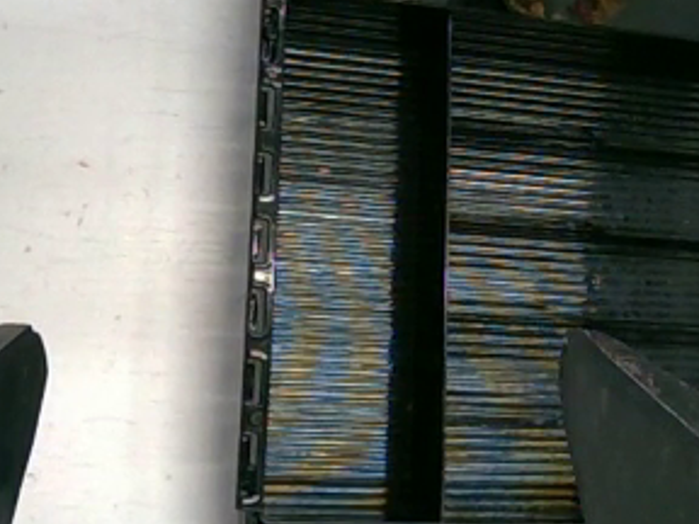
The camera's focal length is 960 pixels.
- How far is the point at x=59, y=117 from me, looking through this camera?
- 40.6 centimeters
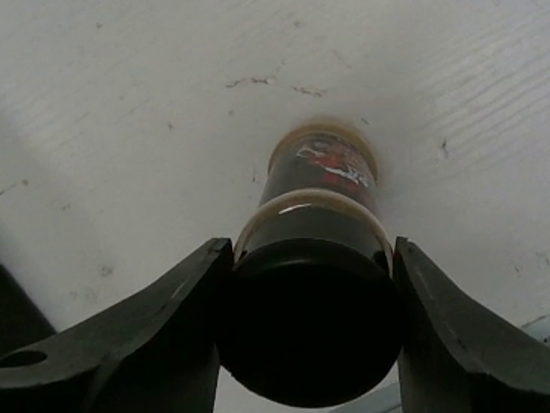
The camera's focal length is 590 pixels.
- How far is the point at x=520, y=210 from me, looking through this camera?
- 21.5 centimeters
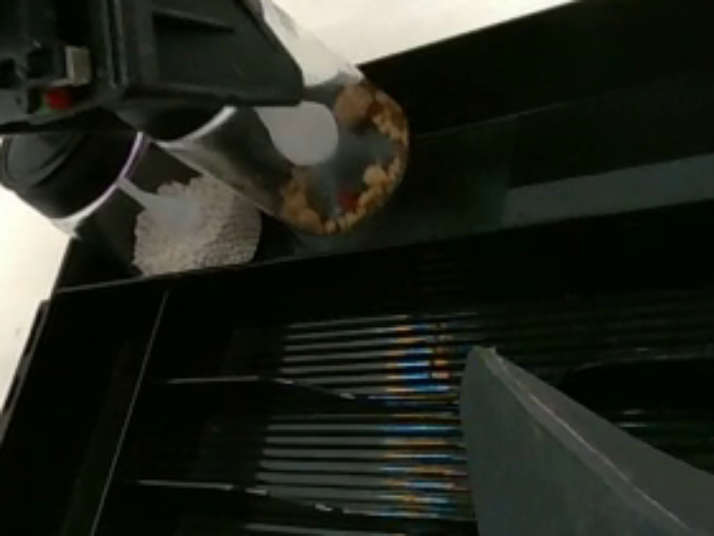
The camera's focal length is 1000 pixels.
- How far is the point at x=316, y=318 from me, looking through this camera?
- 40.7 centimeters
